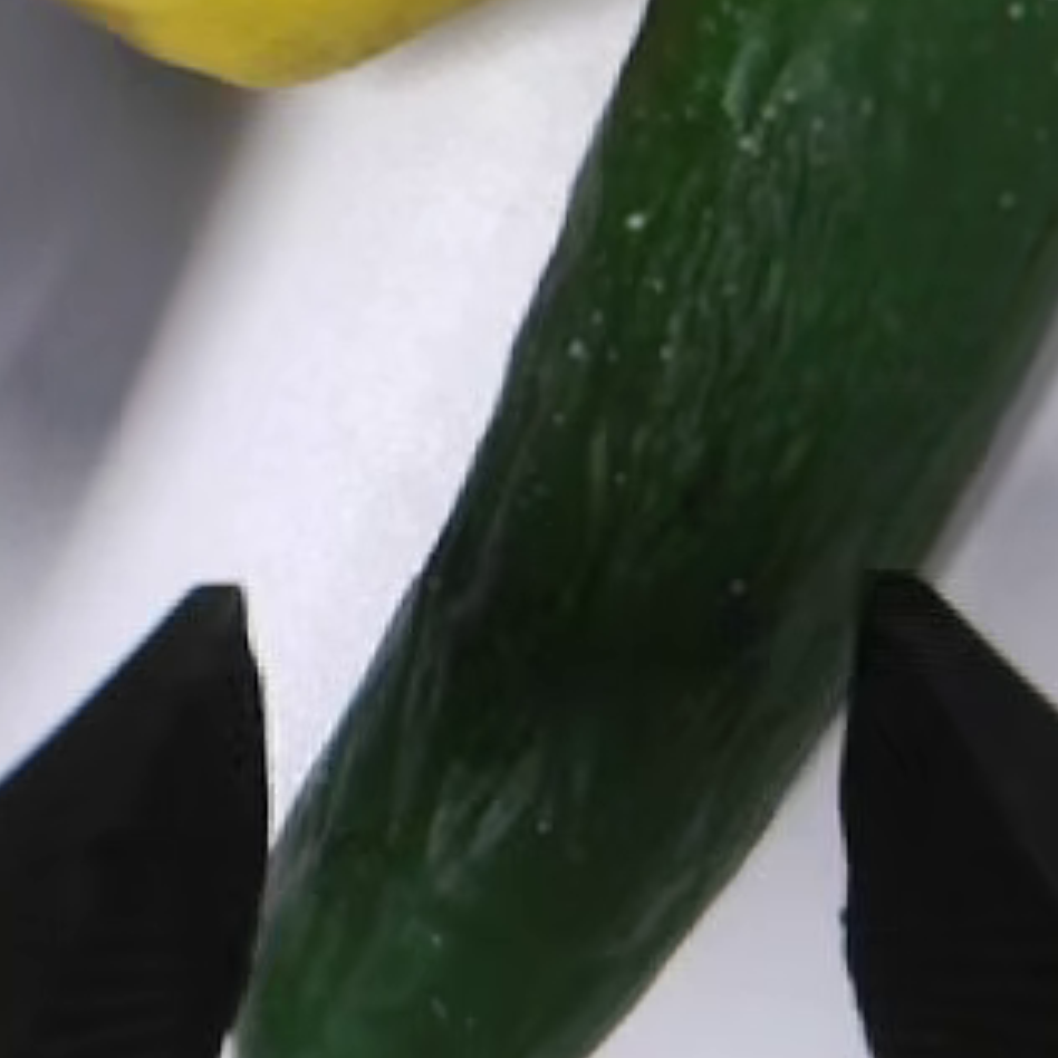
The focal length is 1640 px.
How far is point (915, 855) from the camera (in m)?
0.098
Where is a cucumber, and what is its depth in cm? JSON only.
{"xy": [878, 105], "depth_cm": 12.6}
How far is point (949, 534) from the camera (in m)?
0.166
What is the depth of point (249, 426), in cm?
18.5
